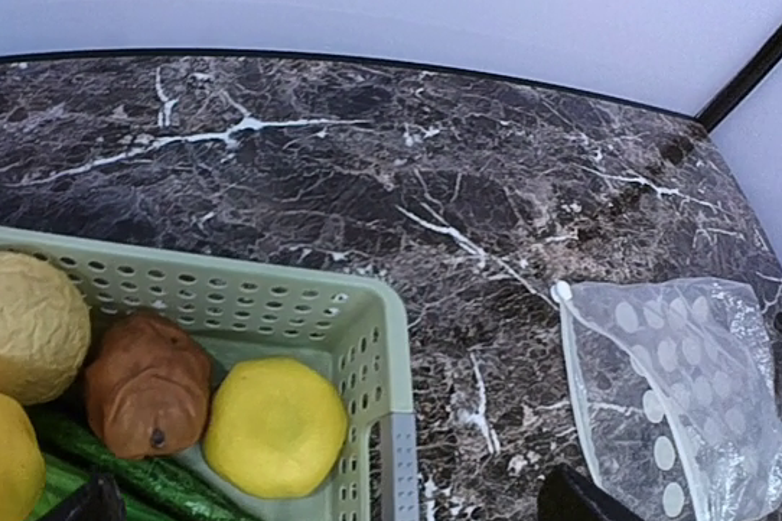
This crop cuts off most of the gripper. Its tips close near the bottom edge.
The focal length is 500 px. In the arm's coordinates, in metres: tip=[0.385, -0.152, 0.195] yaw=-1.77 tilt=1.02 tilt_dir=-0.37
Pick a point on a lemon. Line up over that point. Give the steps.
Lemon: at (279, 423)
Spot straight below the gripper: (249, 517)
Error right in the image ≈ 0.009 m
Error up in the image ≈ 0.044 m
Image right, in the arm's axes = (cos(yaw), sin(yaw)) = (cos(-1.77), sin(-1.77)) = (-0.198, -0.980)
Image up, in the arm's axes = (-sin(yaw), cos(yaw)) = (0.980, -0.198)
Move = error right × image right + error up × image up = 0.009 × (-0.198, -0.980) + 0.044 × (0.980, -0.198) = (0.041, -0.018) m
Goal = tip + move = (0.385, -0.152) + (0.041, -0.018) = (0.426, -0.170) m
Distance to move = √(0.041² + (-0.018)²) = 0.045 m
Lined up already (within 0.02 m)? 0.045 ≥ 0.02, so no
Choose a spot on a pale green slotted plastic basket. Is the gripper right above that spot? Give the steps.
Pale green slotted plastic basket: at (250, 311)
Spot straight below the gripper: (249, 517)
Error right in the image ≈ -0.008 m
Error up in the image ≈ 0.105 m
Image right, in the arm's axes = (cos(yaw), sin(yaw)) = (cos(-1.77), sin(-1.77)) = (-0.198, -0.980)
Image up, in the arm's axes = (-sin(yaw), cos(yaw)) = (0.980, -0.198)
Move = error right × image right + error up × image up = -0.008 × (-0.198, -0.980) + 0.105 × (0.980, -0.198) = (0.104, -0.013) m
Goal = tip + move = (0.385, -0.152) + (0.104, -0.013) = (0.489, -0.165) m
Distance to move = √(0.104² + (-0.013)²) = 0.105 m
Lined up (within 0.02 m)? 0.105 ≥ 0.02, so no
